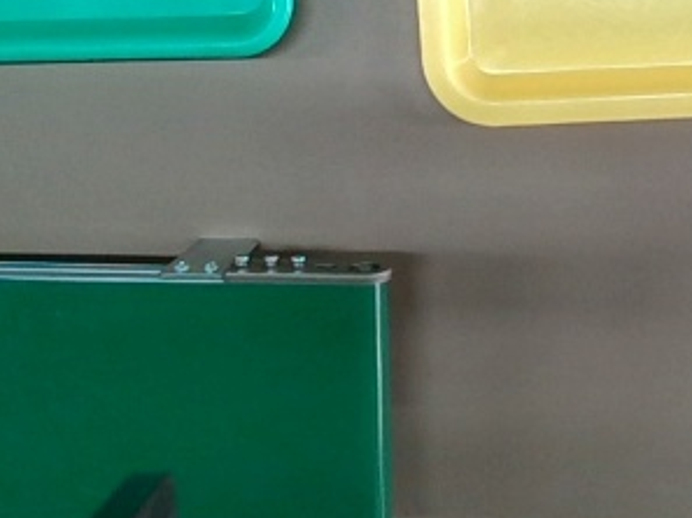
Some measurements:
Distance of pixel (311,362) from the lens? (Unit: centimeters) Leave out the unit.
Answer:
47.7
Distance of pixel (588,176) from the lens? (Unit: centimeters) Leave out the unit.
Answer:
48.5
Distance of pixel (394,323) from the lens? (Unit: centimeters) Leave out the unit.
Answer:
53.2
